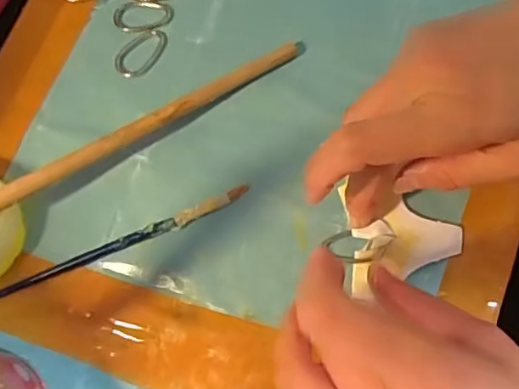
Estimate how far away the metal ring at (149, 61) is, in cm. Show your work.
Endpoints: (120, 74), (163, 31)
Physical size ≈ 3.6 cm
Size in the image = sqrt((163 - 120)^2 + (74 - 31)^2) = 61 px
Focal length ≈ 560 px
Depth = focal length * physical size / size in the image = 560 * 3.6 / 61 = 33.0 cm
